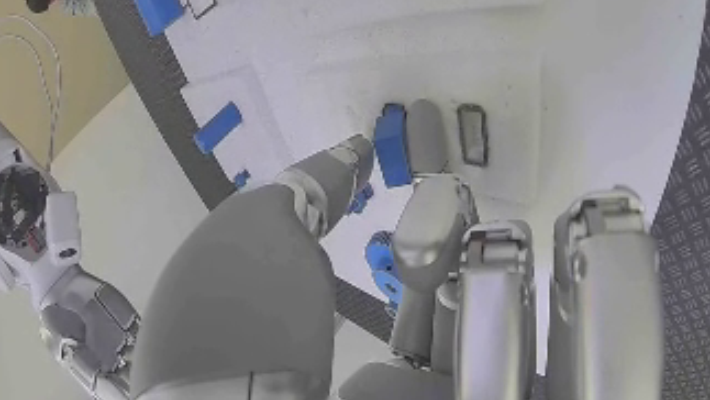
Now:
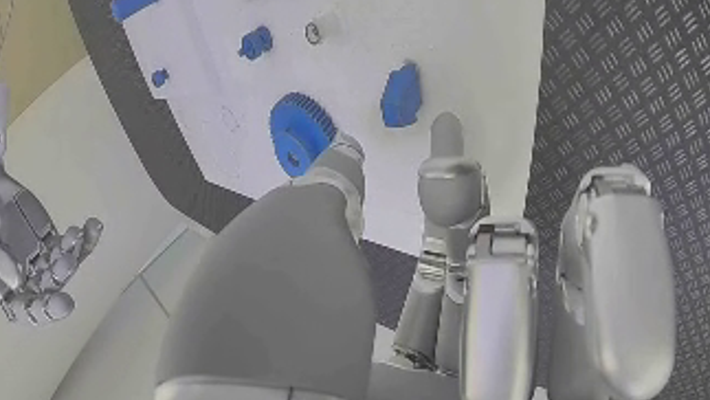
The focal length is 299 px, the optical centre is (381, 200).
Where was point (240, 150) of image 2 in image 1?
[325, 244]
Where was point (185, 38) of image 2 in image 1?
[273, 160]
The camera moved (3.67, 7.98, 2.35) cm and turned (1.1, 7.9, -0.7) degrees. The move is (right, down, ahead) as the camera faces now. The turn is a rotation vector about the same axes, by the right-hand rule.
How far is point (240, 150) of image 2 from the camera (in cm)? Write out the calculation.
Match in image 1: (325, 244)
Lens distortion: too large to triangulate
Depth ≈ 26.9 cm
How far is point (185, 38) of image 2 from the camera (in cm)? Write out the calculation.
Match in image 1: (273, 160)
Lens distortion: too large to triangulate
Depth ≈ 19.4 cm
